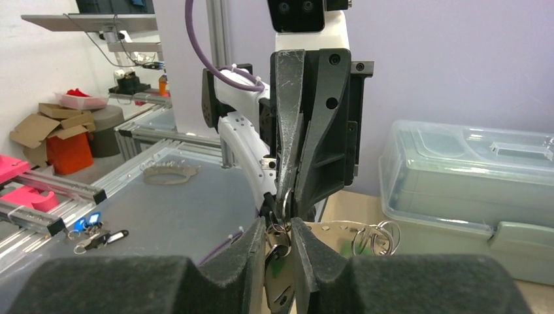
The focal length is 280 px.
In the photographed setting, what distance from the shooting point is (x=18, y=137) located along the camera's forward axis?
194.8cm

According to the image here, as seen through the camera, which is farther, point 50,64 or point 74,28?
point 50,64

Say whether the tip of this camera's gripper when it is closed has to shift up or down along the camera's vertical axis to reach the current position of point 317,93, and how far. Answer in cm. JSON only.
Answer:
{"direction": "up", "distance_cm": 7.0}

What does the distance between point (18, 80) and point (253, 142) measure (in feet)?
7.765

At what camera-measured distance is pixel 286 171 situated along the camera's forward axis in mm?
163

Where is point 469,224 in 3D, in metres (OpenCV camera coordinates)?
(0.304, 0.103, 0.456)

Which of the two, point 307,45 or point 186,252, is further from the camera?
point 186,252

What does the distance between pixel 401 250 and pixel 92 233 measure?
0.612 meters

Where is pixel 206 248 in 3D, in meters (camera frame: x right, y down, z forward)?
(-0.149, 0.170, 0.552)

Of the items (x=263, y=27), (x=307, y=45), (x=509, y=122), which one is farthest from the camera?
(x=263, y=27)

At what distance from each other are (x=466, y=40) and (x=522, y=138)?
208 millimetres

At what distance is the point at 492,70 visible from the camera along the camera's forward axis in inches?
20.92

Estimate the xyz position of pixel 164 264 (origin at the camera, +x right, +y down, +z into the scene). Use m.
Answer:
(-0.014, 0.012, 0.034)

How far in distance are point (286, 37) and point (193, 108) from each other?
840 millimetres

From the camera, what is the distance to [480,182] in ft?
1.409

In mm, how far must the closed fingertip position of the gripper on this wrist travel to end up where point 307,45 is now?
127

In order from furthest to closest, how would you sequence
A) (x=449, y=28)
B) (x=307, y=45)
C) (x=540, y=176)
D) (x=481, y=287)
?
(x=449, y=28)
(x=540, y=176)
(x=307, y=45)
(x=481, y=287)

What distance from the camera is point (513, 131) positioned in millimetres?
537

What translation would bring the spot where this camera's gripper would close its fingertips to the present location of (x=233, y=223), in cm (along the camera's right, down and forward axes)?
(-10.3, 10.8, 46.3)

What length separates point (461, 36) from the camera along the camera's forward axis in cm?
52.2

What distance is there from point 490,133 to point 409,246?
10.47 inches

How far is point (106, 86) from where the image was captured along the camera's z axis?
2.589 m

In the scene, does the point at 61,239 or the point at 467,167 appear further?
the point at 61,239

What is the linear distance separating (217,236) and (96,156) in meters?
2.250

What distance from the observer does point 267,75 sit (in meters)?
0.689

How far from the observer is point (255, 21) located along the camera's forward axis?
0.659 metres

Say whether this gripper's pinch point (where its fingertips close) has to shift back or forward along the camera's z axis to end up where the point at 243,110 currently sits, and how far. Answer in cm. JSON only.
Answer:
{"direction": "forward", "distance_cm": 30.1}
